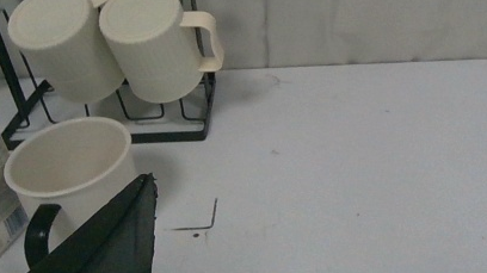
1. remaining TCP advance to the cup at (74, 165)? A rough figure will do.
247 mm
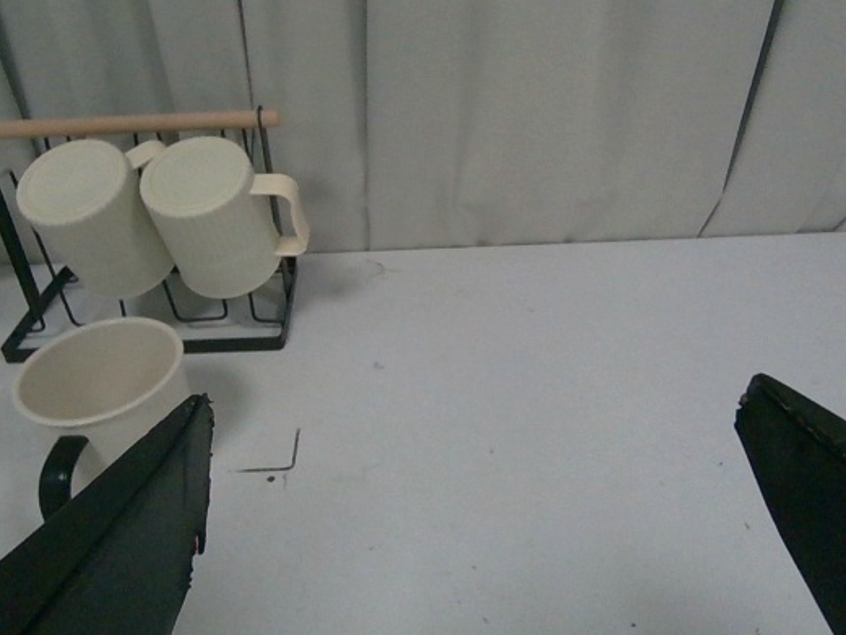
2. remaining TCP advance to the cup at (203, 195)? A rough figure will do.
312 mm
